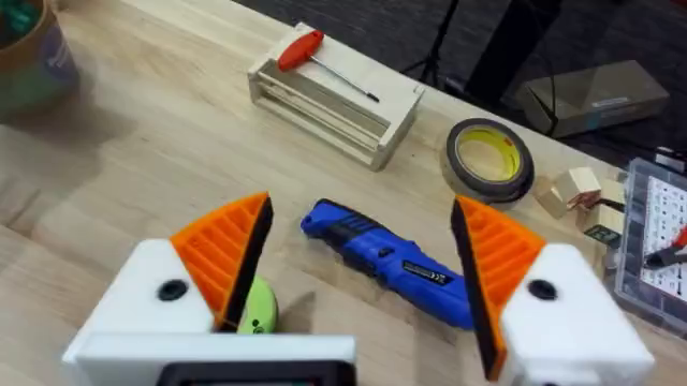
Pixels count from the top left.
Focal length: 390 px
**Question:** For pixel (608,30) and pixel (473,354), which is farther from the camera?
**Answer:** pixel (608,30)

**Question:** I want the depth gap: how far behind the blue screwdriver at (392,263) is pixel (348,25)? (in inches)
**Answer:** Pixel (348,25) is farther by 59.8 inches.

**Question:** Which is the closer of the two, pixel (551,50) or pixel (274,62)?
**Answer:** I'd say pixel (274,62).

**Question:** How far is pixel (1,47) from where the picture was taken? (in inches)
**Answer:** 16.2 inches or so.

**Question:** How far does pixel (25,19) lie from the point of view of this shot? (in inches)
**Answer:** It's 16.0 inches away.

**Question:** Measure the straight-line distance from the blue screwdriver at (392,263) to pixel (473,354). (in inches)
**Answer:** That's roughly 4.8 inches.

